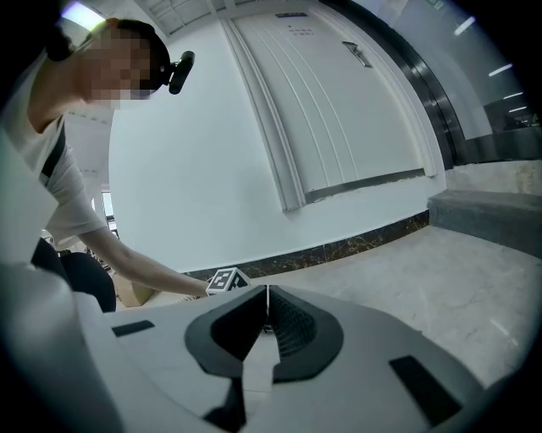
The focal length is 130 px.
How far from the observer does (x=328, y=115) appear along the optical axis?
51.5 cm

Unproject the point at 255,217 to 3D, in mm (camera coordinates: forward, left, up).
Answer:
(575, 70, -3)

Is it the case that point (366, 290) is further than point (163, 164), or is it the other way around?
point (163, 164)

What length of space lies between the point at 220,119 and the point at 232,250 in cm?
66.6

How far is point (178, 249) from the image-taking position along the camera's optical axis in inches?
25.46

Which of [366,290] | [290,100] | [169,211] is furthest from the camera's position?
[169,211]

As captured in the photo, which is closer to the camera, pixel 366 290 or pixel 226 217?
pixel 366 290

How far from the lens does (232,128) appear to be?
52.9 cm

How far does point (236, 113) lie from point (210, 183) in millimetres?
371

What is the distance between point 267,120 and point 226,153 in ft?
0.791

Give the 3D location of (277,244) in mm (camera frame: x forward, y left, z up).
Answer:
(584, -31, -129)

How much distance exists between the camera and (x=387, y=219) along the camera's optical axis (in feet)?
1.737

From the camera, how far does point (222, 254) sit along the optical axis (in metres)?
0.617

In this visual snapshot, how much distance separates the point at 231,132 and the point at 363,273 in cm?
83.9

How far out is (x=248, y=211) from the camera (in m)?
0.573

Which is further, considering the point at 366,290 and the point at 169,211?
the point at 169,211

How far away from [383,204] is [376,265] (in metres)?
0.319

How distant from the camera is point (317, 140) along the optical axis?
1.758 ft

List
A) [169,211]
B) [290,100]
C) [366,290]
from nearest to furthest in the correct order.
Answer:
1. [366,290]
2. [290,100]
3. [169,211]

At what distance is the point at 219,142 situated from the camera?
54.1 cm

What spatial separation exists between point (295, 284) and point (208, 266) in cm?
46.6

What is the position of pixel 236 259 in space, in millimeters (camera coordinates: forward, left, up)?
(613, 171, -212)

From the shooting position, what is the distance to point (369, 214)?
539 millimetres
